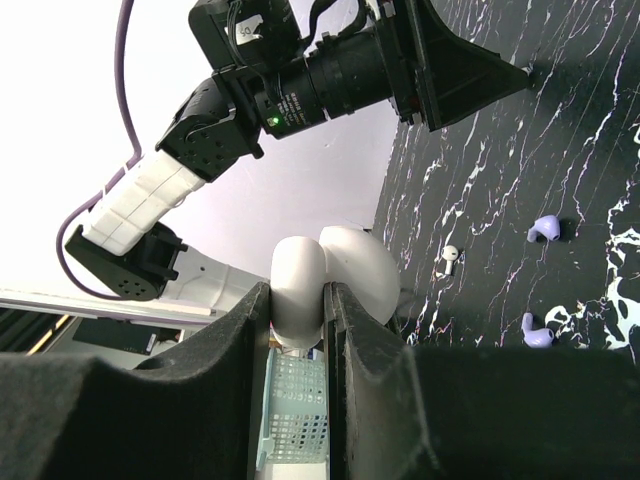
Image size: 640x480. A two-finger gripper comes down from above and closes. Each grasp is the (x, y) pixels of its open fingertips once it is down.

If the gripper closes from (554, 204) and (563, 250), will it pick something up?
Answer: Yes

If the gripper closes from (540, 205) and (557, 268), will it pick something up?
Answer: Yes

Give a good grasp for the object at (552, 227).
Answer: [[540, 214], [553, 260]]

